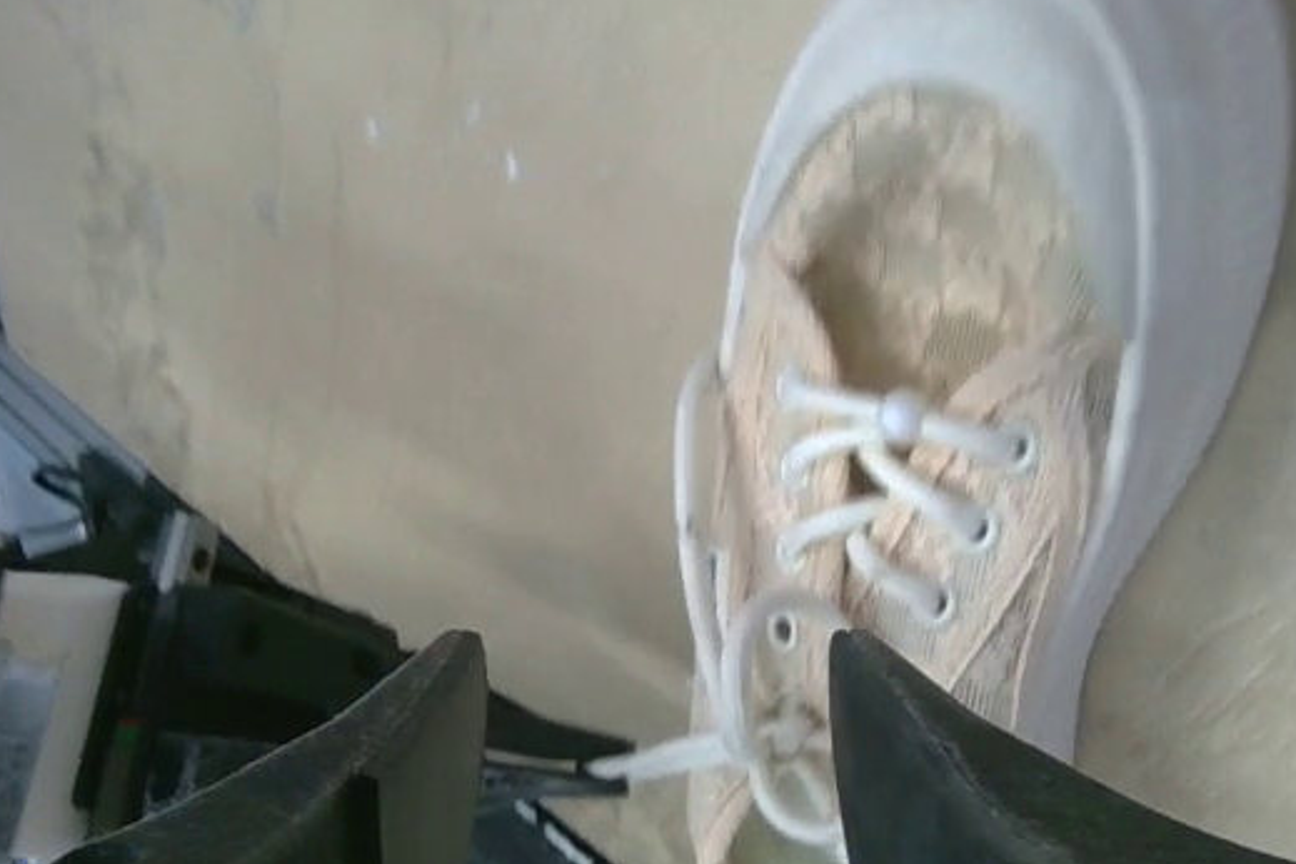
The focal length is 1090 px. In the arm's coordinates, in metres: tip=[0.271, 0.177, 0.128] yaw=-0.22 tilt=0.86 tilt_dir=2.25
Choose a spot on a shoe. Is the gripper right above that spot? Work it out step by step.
Shoe: at (952, 405)
Where the gripper would land: (908, 514)
Error right in the image: about 0.004 m
Error up in the image: about 0.020 m
Image right, in the arm's axes = (cos(yaw), sin(yaw)) = (cos(-0.22), sin(-0.22)) = (0.976, -0.218)
Image up, in the arm's axes = (-sin(yaw), cos(yaw)) = (0.218, 0.976)
Move = error right * image right + error up * image up = 0.004 * (0.976, -0.218) + 0.020 * (0.218, 0.976) = (0.008, 0.019) m
Target = tip + move = (0.271, 0.177) + (0.008, 0.019) = (0.279, 0.196) m
Distance to move = sqrt(0.008^2 + 0.019^2) = 0.021 m
Lined up (within 0.02 m)? 0.021 >= 0.02, so no
